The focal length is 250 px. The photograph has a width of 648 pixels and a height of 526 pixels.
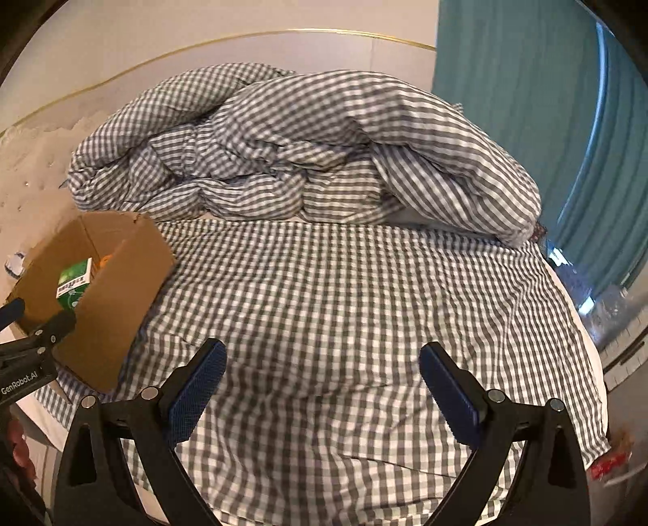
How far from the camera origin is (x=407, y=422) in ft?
0.831

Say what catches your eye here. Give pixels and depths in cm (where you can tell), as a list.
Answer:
- sheet (344, 283): 42.8 cm
- teal curtain (526, 121)

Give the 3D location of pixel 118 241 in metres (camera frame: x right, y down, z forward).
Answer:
(-0.412, -0.060, 0.371)

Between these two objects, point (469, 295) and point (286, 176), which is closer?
point (469, 295)

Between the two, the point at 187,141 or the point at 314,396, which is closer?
the point at 314,396

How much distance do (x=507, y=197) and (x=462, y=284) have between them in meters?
0.190

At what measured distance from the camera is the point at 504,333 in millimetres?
329

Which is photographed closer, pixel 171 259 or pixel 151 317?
pixel 151 317

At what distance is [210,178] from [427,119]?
487mm

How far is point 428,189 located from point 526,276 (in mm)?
319

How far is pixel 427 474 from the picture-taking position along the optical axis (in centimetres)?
20.0

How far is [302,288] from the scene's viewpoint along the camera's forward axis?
0.418 metres

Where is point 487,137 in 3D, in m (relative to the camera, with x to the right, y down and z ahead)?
(0.271, -0.223, 0.307)

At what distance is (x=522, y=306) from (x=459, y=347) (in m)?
0.203

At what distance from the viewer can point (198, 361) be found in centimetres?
8.3

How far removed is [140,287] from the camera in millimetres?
304

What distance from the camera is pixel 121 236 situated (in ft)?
1.191

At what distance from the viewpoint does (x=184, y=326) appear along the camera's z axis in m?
0.345
